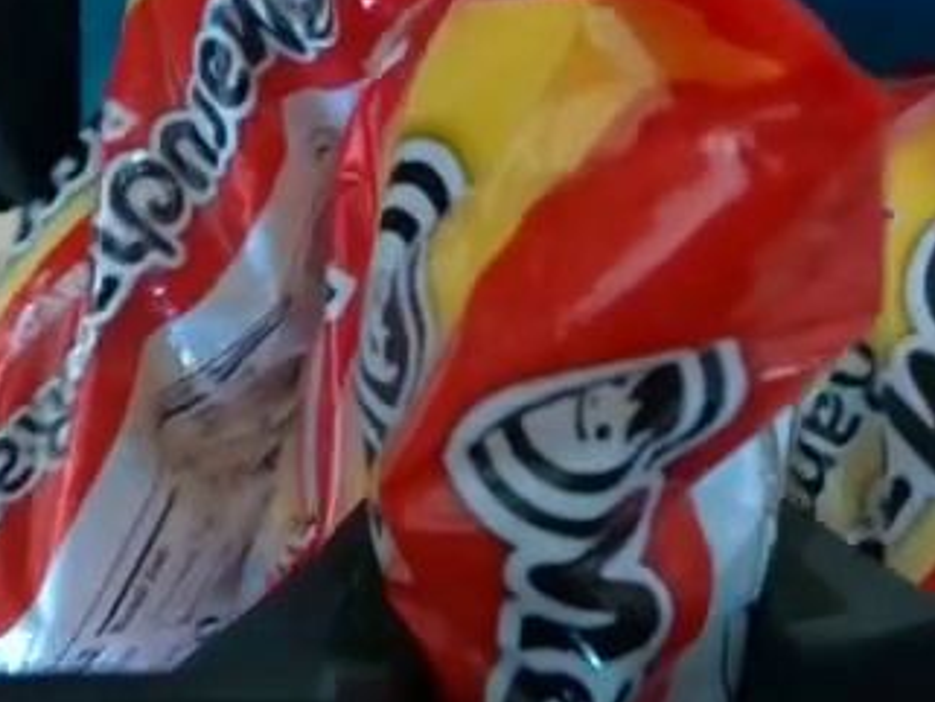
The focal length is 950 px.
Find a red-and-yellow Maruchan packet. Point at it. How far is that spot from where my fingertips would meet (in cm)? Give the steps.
Where the fingertips would meet: at (516, 487), depth ≈ 10.9 cm
Red-and-yellow Maruchan packet: at (624, 115), depth ≈ 6.6 cm
Forward = object depth - fingertip depth = 6.6 - 10.9 = -4.3 cm
Right of the fingertips ≈ 0.3 cm
Down from the fingertips ≈ -3.3 cm
Distance = √(forward² + right² + down²) = √((-4.3)² + 0.3² + (-3.3)²) = 5.4 cm
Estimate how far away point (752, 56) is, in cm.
6.7
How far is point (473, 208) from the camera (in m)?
0.07
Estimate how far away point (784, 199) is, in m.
0.06
